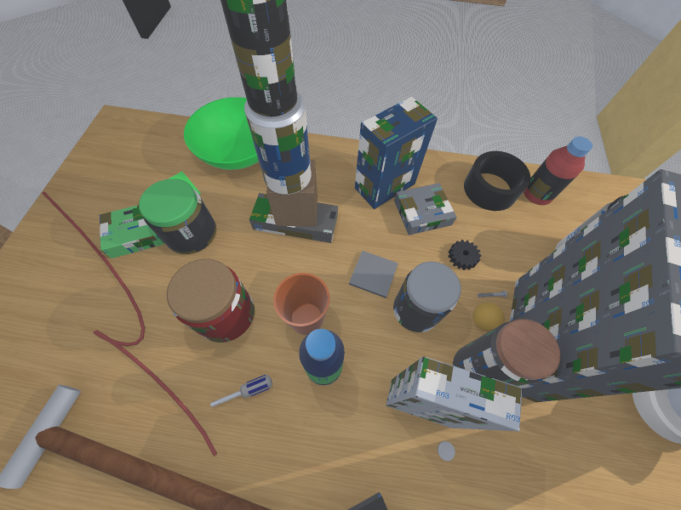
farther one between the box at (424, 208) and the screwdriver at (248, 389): the box
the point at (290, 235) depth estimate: 56.0 centimeters
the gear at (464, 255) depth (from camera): 53.5 centimeters
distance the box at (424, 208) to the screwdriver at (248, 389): 38.7 centimeters
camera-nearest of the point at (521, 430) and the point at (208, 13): the point at (521, 430)
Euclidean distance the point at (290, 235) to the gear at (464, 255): 28.7 centimeters
